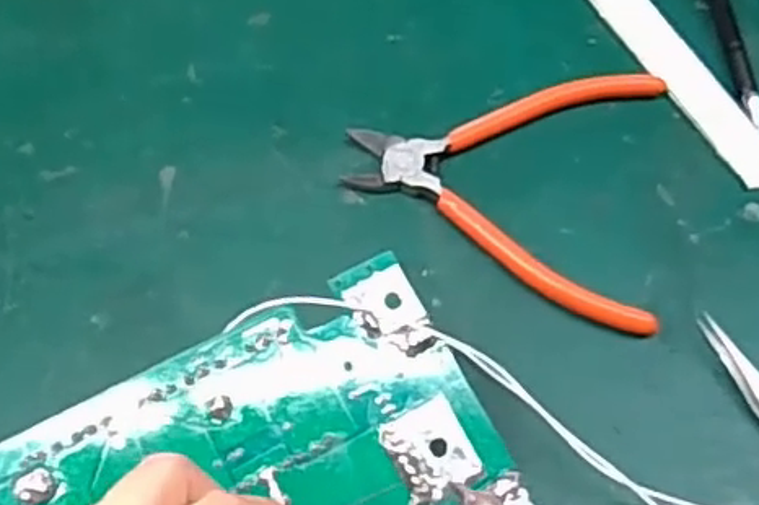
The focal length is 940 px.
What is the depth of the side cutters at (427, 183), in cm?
41.0
